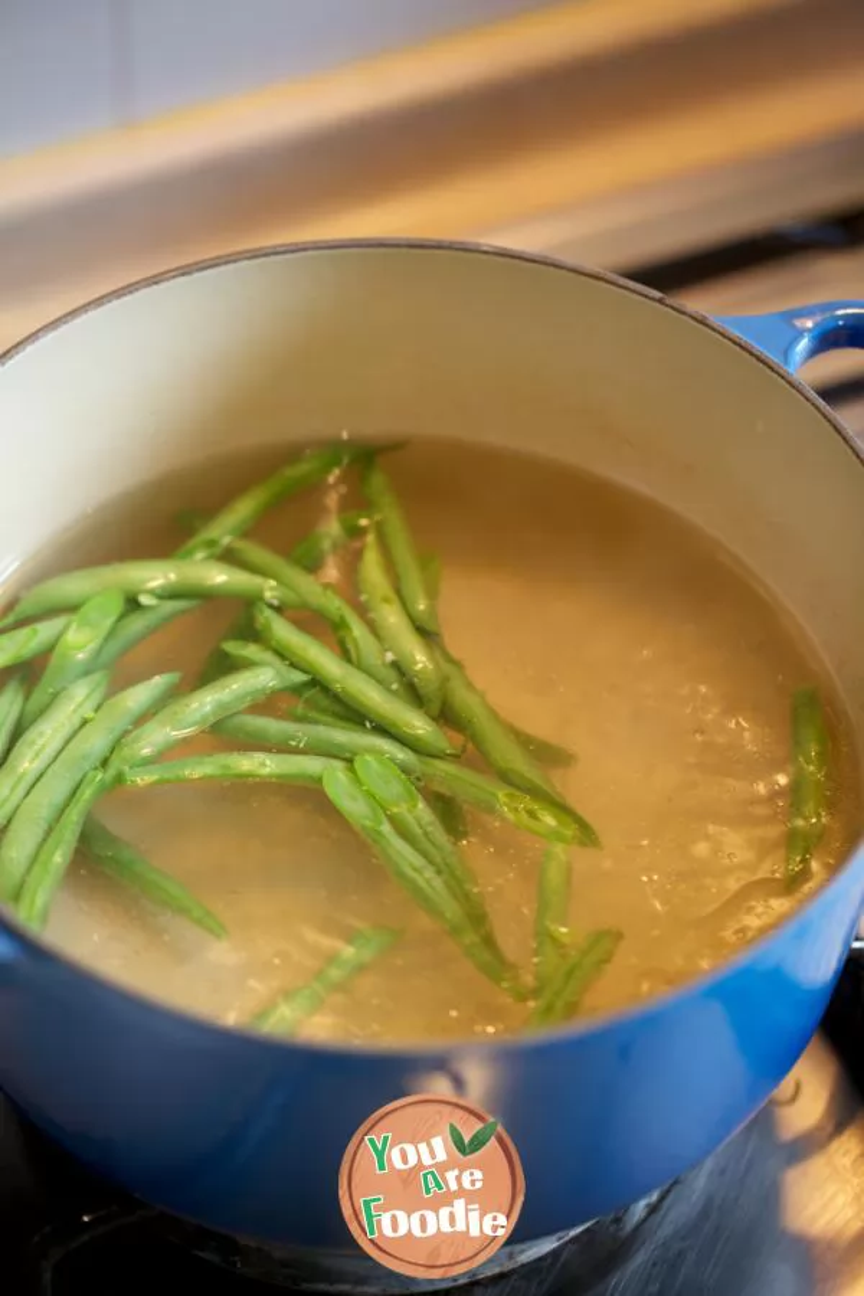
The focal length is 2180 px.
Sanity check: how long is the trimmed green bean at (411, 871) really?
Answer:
3 inches.
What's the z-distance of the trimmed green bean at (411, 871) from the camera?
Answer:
22 inches.
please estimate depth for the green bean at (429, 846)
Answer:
22 inches.
